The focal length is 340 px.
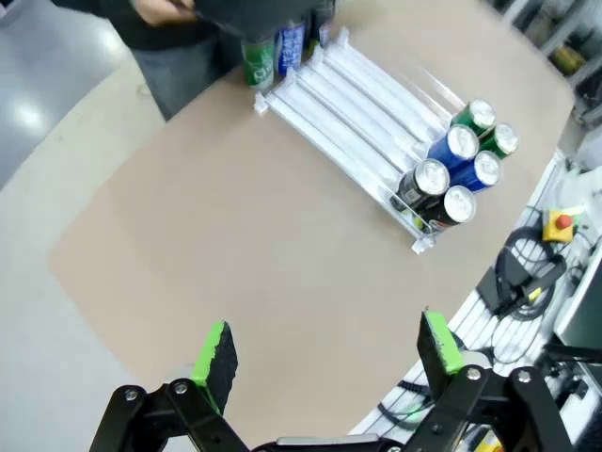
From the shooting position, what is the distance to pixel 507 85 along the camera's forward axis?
0.641 metres

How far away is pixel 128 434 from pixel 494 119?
565 mm

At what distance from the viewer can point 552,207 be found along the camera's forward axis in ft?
2.450

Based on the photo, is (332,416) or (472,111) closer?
(472,111)

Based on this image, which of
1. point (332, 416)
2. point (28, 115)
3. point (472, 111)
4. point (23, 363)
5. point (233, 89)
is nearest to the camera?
point (472, 111)

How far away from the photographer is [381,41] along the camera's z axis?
0.624m

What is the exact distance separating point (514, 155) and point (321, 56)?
1.451 ft

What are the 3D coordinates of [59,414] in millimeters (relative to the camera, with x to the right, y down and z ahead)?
(-1180, 901, 1190)

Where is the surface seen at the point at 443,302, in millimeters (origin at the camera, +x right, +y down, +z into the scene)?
(245, 123, 542)

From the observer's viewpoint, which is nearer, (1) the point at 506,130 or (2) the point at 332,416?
(1) the point at 506,130

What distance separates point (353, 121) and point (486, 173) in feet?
0.821

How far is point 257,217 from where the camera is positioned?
53.9cm

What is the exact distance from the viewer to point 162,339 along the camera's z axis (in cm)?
49.8

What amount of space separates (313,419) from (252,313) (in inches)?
8.04

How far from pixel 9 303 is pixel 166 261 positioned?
1.489 metres

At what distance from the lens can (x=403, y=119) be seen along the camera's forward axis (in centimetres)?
58.6

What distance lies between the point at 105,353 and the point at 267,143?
1272mm

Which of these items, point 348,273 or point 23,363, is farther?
point 23,363

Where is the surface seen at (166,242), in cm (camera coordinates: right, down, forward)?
(-21.7, 1.9, 52.1)

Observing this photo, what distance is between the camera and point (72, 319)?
1.270 metres

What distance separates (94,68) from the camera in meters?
1.495

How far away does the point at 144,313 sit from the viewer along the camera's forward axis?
0.502m

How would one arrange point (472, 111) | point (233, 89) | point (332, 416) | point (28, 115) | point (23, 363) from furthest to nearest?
point (28, 115)
point (23, 363)
point (233, 89)
point (332, 416)
point (472, 111)
